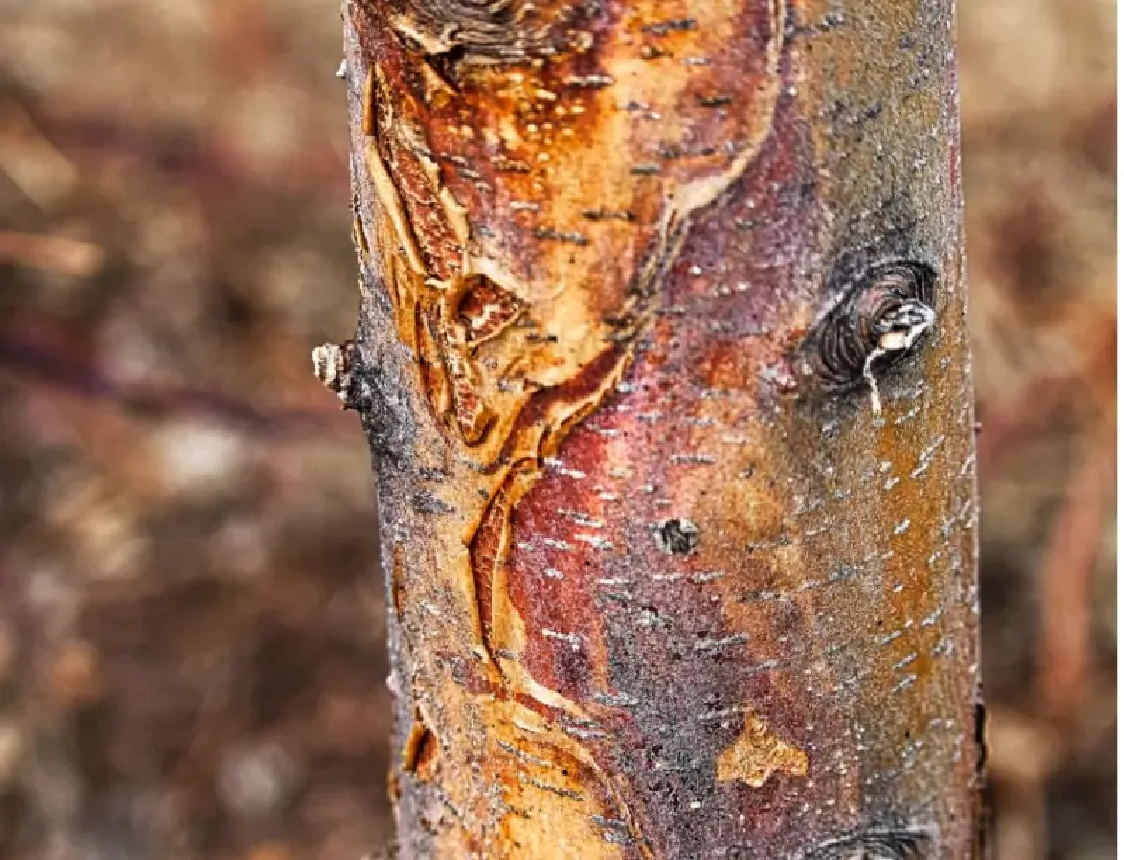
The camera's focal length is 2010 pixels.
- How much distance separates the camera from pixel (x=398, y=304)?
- about 340 millimetres
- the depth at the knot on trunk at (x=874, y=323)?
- about 323 millimetres
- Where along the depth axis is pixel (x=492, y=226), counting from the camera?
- about 321 millimetres
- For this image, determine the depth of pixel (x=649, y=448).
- about 329 millimetres
